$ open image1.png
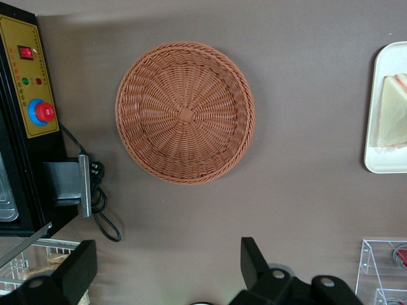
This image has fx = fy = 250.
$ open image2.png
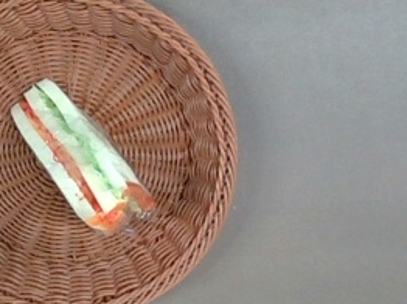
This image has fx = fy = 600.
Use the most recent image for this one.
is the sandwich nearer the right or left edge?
Left

